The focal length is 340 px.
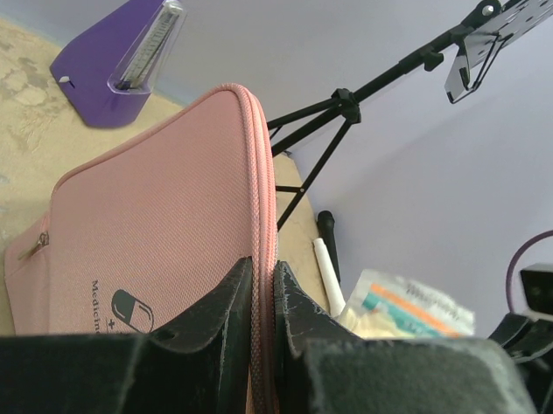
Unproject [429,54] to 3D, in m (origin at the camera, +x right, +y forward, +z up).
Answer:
(0.206, 0.455, 0.206)

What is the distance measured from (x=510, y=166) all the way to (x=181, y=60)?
2.384 feet

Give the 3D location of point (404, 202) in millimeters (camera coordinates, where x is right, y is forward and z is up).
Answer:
(326, 860, 12)

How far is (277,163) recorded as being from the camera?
0.946 m

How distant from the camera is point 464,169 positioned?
791mm

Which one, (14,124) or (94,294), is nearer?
(94,294)

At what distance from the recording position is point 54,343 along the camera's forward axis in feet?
0.107

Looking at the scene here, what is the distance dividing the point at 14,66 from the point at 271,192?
472mm

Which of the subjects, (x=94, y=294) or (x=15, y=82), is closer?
(x=94, y=294)

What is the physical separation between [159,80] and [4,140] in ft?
1.132

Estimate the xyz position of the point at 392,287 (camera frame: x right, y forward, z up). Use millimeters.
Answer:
(94, 275, -66)

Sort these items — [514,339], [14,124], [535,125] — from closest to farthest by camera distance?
1. [514,339]
2. [14,124]
3. [535,125]

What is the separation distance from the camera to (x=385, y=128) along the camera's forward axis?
91.5 centimetres

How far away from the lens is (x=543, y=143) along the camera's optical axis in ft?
2.309

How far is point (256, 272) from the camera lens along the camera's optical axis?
0.130m

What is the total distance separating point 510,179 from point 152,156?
2.578 ft

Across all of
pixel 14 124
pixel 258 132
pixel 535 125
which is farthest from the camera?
pixel 535 125

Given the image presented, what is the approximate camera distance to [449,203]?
799mm

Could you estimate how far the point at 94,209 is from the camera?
23.3cm

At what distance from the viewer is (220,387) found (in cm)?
6.7

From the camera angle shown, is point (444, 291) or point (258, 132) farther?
point (444, 291)

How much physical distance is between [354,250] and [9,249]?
2.473 ft

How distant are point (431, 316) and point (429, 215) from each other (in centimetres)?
62.0
